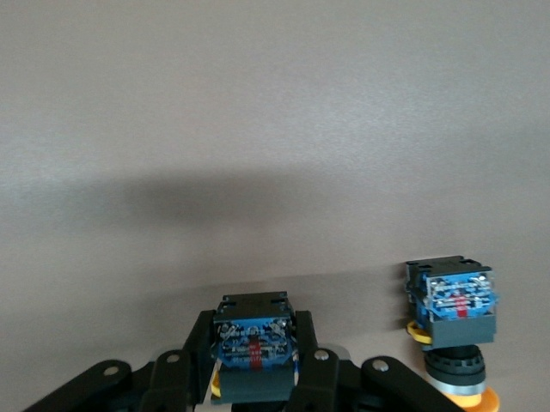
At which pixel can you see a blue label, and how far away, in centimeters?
(253, 345), 13.8 centimeters

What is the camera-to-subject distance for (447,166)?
17.9 centimetres

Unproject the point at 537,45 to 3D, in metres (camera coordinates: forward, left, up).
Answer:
(0.171, -0.135, 0.084)

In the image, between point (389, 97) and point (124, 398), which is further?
point (389, 97)

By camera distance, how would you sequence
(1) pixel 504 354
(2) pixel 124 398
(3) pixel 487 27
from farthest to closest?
(1) pixel 504 354
(3) pixel 487 27
(2) pixel 124 398

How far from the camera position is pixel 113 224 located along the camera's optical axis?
0.18 m

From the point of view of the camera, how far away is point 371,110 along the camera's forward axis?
17.6cm

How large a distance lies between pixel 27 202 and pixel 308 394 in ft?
0.60

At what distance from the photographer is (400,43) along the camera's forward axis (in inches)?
6.74

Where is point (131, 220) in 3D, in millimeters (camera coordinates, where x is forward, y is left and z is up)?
(184, 81, -7)

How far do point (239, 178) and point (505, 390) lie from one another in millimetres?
200

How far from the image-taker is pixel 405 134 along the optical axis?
0.581 feet

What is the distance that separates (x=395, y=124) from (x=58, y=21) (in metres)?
0.18

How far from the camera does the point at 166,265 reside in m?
0.19

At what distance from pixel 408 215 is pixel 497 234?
5.1cm

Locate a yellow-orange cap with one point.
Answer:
[491,401]

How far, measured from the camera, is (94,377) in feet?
0.34

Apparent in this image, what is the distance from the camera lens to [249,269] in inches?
7.36

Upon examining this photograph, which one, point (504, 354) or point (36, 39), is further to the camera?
point (504, 354)
